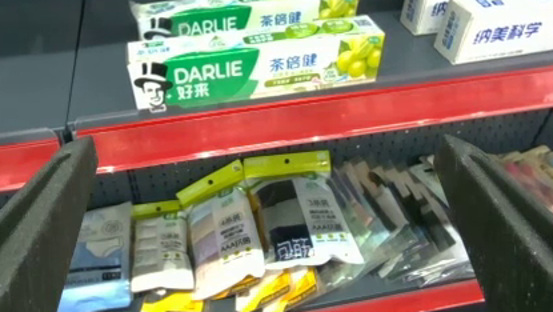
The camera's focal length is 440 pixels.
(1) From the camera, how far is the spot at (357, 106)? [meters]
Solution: 0.42 m or so.
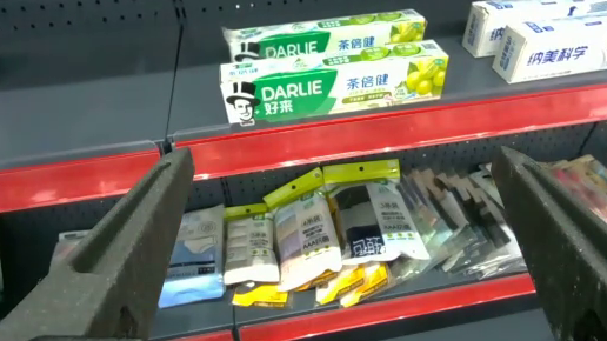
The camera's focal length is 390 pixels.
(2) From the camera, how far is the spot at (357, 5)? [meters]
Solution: 0.63 m or so.
